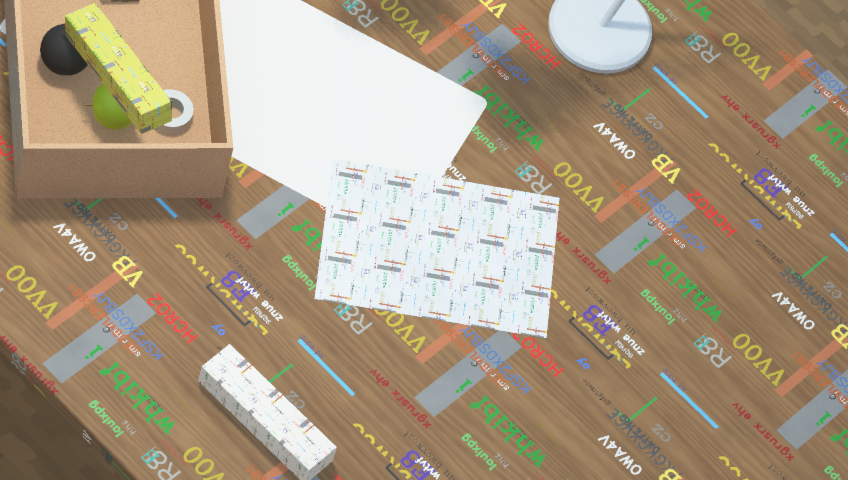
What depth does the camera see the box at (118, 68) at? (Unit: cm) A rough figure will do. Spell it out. four hundred sixty-eight centimetres
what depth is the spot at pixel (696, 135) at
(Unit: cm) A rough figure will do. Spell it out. four hundred ninety-four centimetres
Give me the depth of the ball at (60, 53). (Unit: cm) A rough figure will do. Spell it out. four hundred seventy-six centimetres
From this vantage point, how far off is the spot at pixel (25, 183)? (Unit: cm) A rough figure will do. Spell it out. four hundred sixty-nine centimetres
